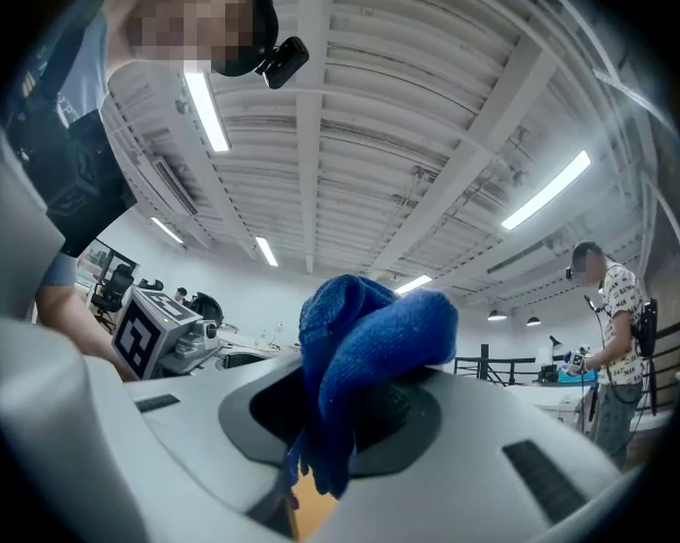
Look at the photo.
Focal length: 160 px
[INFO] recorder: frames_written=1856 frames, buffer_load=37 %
<question>Does the gap between the lens and the point at (384, 367) exceed 0.1 m? Return JSON.</question>
<answer>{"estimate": false}</answer>
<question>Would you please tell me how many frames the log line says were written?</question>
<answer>The log line says that 1856 frames were written.</answer>
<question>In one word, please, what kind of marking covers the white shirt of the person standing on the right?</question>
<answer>Lettering</answer>
<question>From the camera's point of view, is the cloth @ (364, 355) or the point at (490, 276) farther away? Return JSON.</question>
<answer>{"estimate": "point at (490, 276)"}</answer>
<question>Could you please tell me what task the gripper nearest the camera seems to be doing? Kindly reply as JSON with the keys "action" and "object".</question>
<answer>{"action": "holding or handling", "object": "blue cloth"}</answer>
<question>Compute the depth of the point at (480, 245) in camera coordinates. [m] A rough figure will do. Return JSON.</question>
<answer>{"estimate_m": 2.4}</answer>
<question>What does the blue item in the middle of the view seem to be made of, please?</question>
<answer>Soft, fuzzy fabric</answer>
